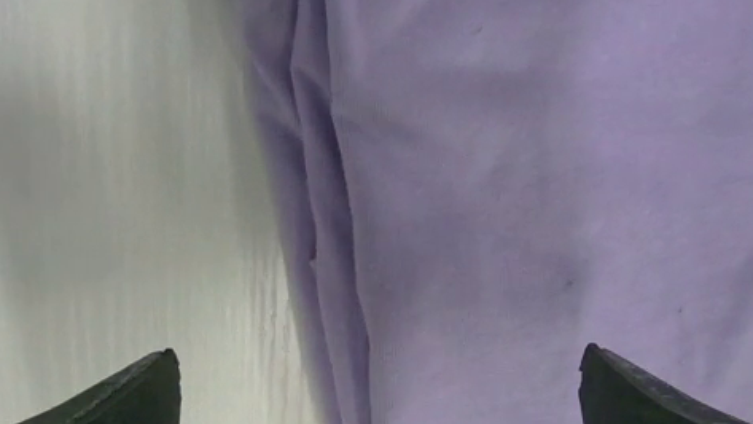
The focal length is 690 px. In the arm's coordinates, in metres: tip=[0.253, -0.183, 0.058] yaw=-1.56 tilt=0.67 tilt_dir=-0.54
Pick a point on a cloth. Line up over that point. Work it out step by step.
Cloth: pixel (620, 120)
Spot straight below the gripper: (320, 303)
Offset right in the picture ≈ 0.093 m
Offset up in the picture ≈ 0.046 m
Picture right, in the arm's axes = (cos(yaw), sin(yaw)) = (cos(-1.56), sin(-1.56)) = (0.011, -1.000)
Picture up, in the arm's axes = (-sin(yaw), cos(yaw)) = (1.000, 0.011)
Move = offset right × picture right + offset up × picture up = 0.093 × (0.011, -1.000) + 0.046 × (1.000, 0.011) = (0.047, -0.092) m
New position = tip + move = (0.253, -0.183) + (0.047, -0.092) = (0.300, -0.275) m
Length of the move = √(0.047² + (-0.092)²) = 0.103 m
Lined up before moving (within 0.02 m)? 0.103 ≥ 0.02, so no
